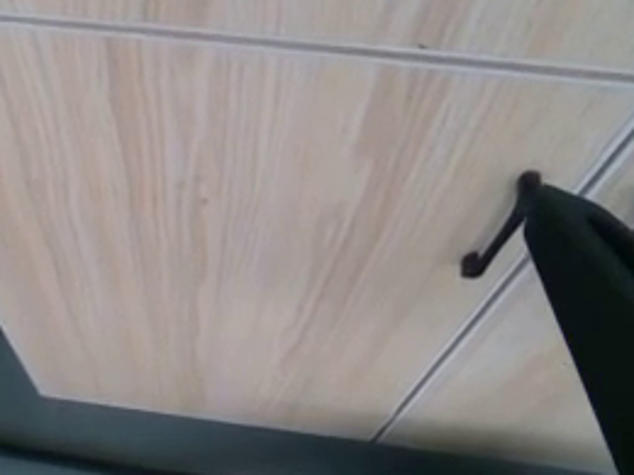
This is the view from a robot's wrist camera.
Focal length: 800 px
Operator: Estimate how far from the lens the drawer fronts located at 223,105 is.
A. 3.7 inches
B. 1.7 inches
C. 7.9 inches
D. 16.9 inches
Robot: D.
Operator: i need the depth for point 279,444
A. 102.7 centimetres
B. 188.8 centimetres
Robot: A.
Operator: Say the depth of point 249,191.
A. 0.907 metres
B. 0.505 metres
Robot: B.
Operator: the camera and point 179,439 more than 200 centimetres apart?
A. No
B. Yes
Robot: A.
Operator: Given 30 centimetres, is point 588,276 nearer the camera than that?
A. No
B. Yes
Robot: B.
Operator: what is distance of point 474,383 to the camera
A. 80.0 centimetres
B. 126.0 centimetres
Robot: A.
